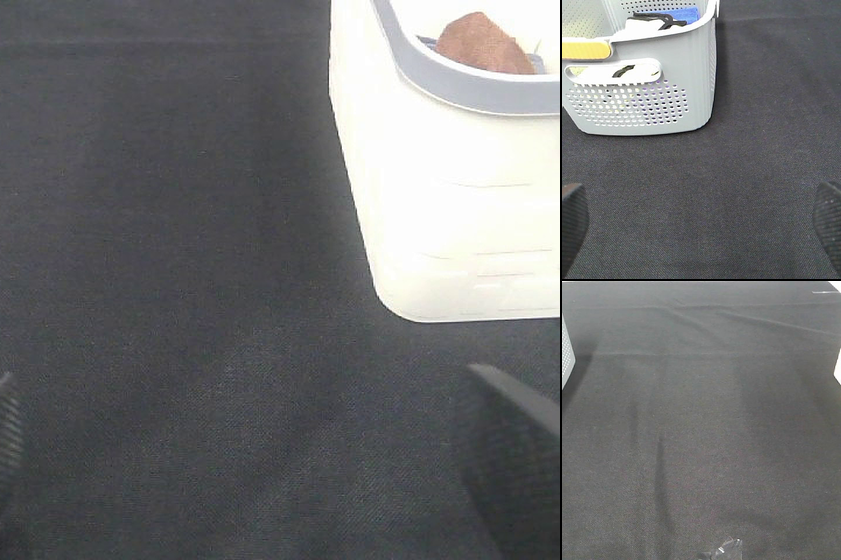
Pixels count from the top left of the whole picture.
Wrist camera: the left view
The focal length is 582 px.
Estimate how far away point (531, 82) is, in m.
0.250
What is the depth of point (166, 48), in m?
0.661
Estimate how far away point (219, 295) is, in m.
0.442
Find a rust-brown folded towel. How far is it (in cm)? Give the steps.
Position in the image: (487, 46)
Edges: (444, 28), (527, 56)
Span in pixels = sqrt((527 - 444)^2 + (56 - 28)^2) = 88 px
True span ≈ 6.9 cm
Depth = focal length * true span / span in pixels = 582 * 6.9 / 88 = 45.6 cm
